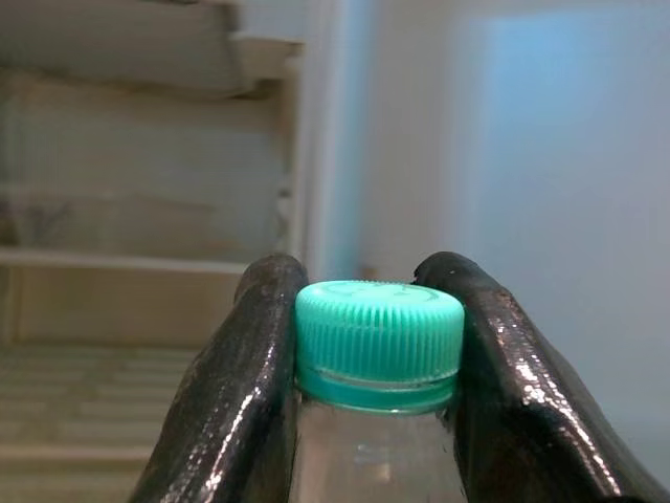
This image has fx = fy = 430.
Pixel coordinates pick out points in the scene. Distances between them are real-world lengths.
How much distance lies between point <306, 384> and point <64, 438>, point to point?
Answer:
39.4 cm
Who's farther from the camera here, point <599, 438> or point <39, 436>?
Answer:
Point <39, 436>
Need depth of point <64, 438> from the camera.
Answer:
35.9 cm
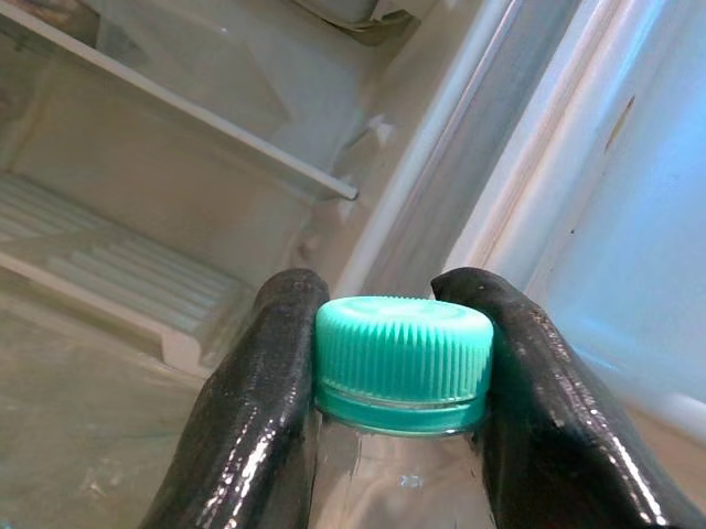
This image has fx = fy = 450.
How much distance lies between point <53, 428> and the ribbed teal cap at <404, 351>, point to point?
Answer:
38.6 cm
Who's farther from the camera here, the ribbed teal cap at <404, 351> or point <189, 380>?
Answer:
Point <189, 380>
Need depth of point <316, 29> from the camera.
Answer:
56.4 cm
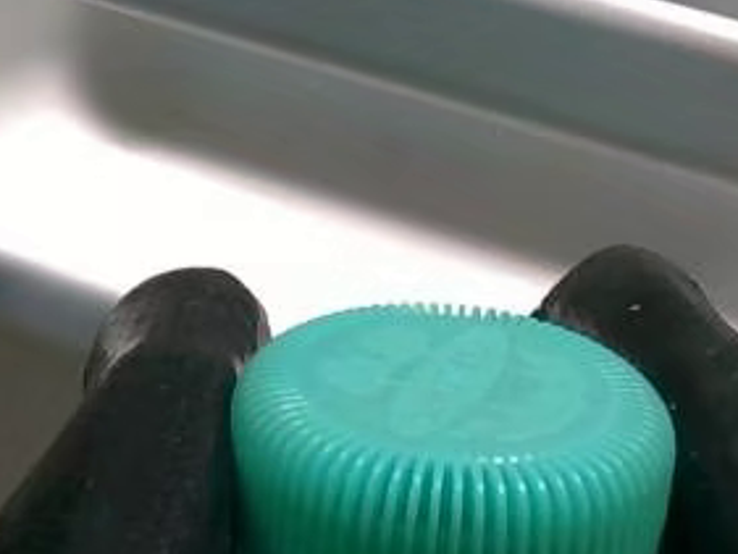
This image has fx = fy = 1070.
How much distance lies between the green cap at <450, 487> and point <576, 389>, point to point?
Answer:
1.3 cm
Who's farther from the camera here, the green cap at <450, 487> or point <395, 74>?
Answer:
Point <395, 74>
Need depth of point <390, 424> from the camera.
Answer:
6.7 cm
